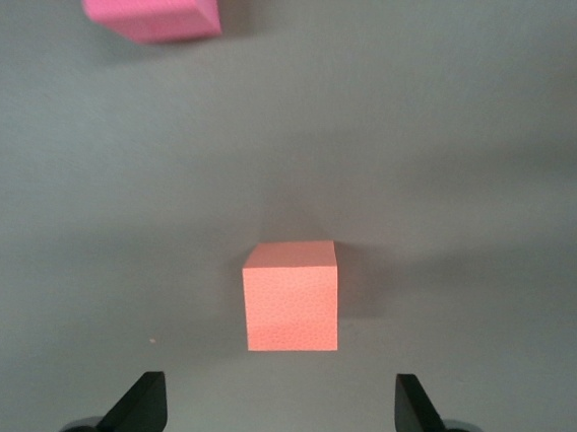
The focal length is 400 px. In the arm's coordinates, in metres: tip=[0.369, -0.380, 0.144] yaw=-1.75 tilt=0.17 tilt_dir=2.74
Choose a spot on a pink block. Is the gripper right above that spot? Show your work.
Pink block: at (289, 276)
Where the gripper would land: (293, 311)
Gap right in the picture ≈ -0.002 m
Gap up in the picture ≈ 0.024 m
Picture right, in the arm's axes = (cos(yaw), sin(yaw)) = (cos(-1.75), sin(-1.75)) = (-0.178, -0.984)
Picture up, in the arm's axes = (-sin(yaw), cos(yaw)) = (0.984, -0.178)
Move = gap right · picture right + gap up · picture up = -0.002 · (-0.178, -0.984) + 0.024 · (0.984, -0.178) = (0.024, -0.002) m
Target = tip + move = (0.369, -0.380) + (0.024, -0.002) = (0.393, -0.382) m
Distance to move = √(0.024² + (-0.002)²) = 0.024 m
Lined up (within 0.02 m)? 0.024 ≥ 0.02, so no
